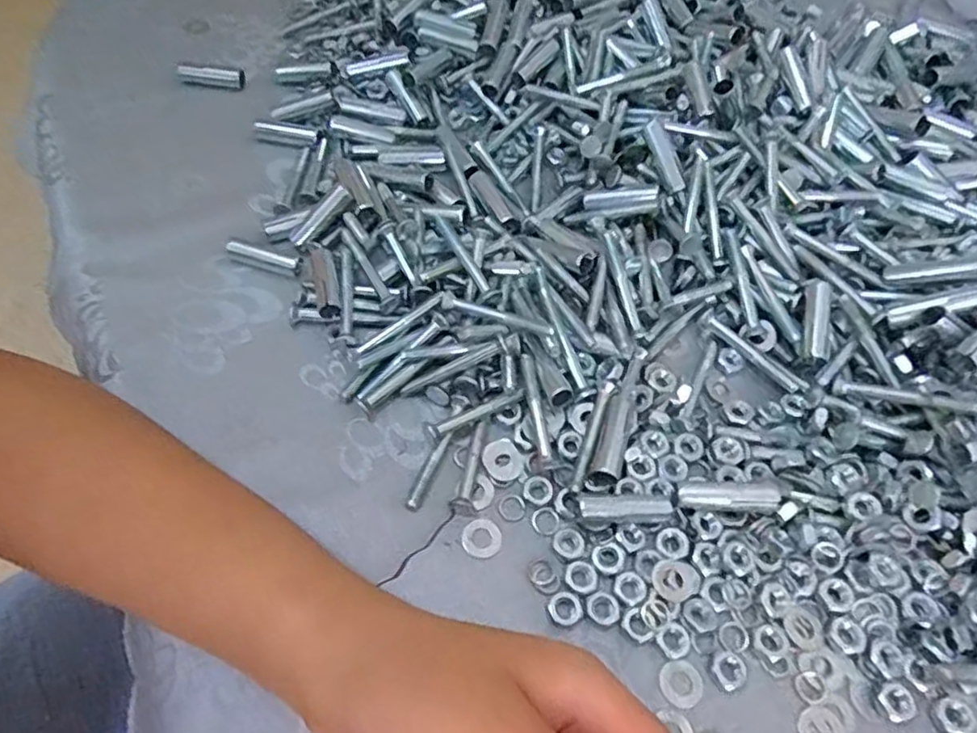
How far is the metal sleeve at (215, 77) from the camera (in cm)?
41.2
